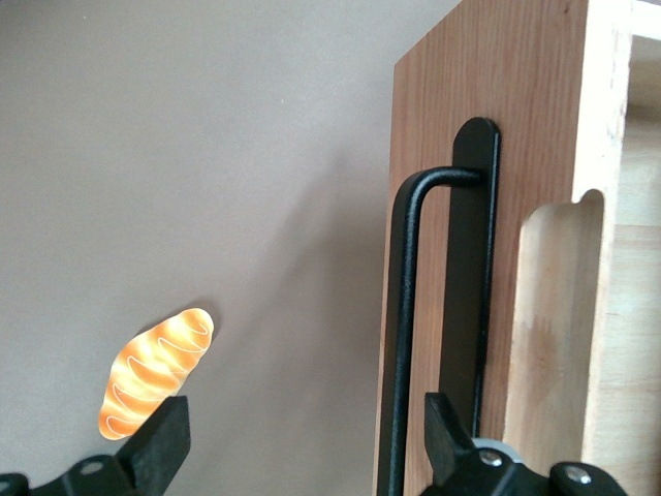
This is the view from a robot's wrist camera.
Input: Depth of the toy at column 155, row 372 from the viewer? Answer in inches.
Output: 14.0
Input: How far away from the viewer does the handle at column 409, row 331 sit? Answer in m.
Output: 0.149
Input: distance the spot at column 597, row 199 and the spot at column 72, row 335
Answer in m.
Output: 0.414
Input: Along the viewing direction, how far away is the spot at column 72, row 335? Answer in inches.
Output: 14.4
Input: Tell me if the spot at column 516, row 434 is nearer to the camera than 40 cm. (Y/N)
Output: Y
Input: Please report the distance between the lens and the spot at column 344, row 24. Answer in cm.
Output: 39.8
